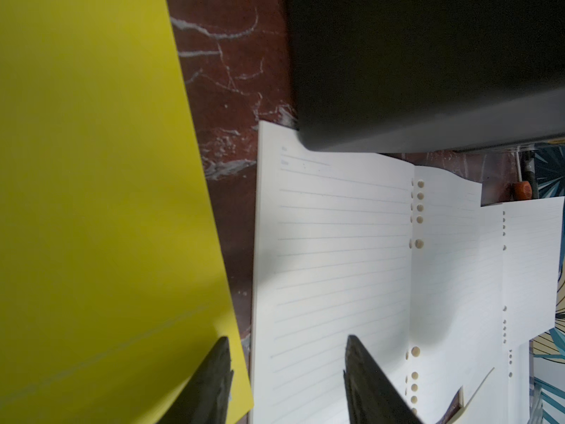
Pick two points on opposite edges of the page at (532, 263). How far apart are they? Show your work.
Real size ≈ 21.3 cm
Edge pixels: (532, 338), (533, 200)
Size in the image = √((533 - 532)² + (338 - 200)²) = 138 px
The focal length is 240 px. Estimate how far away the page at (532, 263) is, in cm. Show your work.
Depth = focal length × real size / size in the image = 240 × 21.3 / 138 = 37.0 cm
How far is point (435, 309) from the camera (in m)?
0.225
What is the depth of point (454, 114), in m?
0.073
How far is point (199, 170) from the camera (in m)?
0.101
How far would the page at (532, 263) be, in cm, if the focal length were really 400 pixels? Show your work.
Depth = focal length × real size / size in the image = 400 × 21.3 / 138 = 61.7 cm
